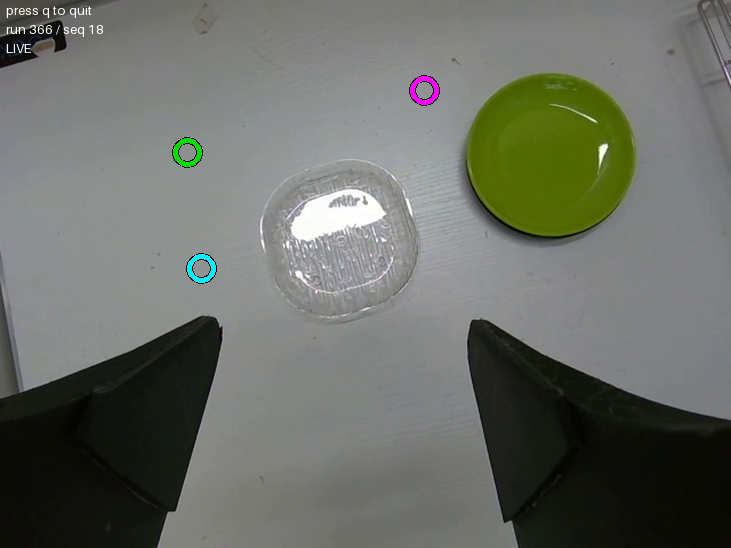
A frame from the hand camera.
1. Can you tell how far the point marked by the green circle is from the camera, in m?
0.455 m
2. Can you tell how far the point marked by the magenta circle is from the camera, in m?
0.442 m
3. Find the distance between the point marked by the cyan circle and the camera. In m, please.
0.445 m
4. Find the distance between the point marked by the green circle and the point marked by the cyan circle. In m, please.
0.121 m
